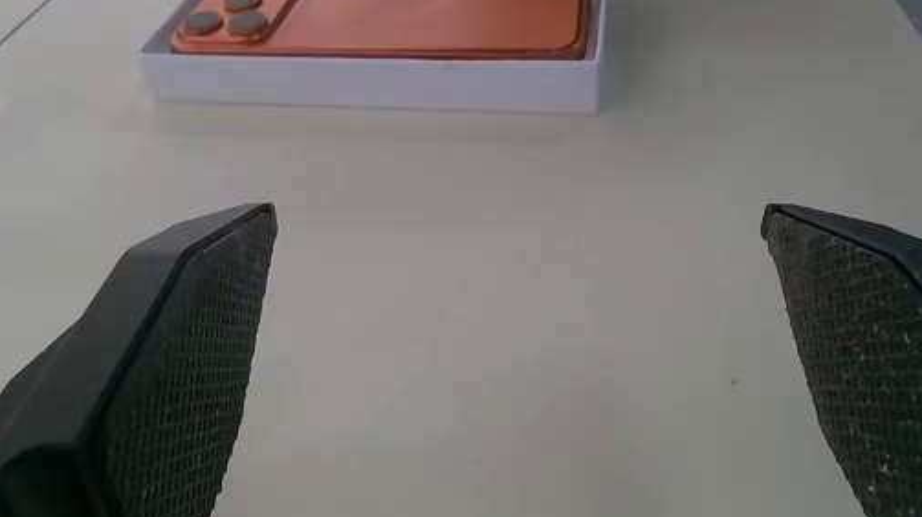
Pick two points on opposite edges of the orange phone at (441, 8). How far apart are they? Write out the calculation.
Actual size ~ 15.7 cm
Edge pixels: (193, 8), (589, 8)
Apparent size = 589 - 193 = 396 px
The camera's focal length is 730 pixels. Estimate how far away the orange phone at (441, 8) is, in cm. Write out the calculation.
Distance = focal length * actual size / apparent size = 730 * 15.7 / 396 = 28.9 cm
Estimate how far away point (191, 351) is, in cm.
7.3
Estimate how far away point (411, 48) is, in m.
0.254
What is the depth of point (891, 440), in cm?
7.5
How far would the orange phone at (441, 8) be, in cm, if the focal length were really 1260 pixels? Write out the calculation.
Distance = focal length * actual size / apparent size = 1260 * 15.7 / 396 = 50.0 cm
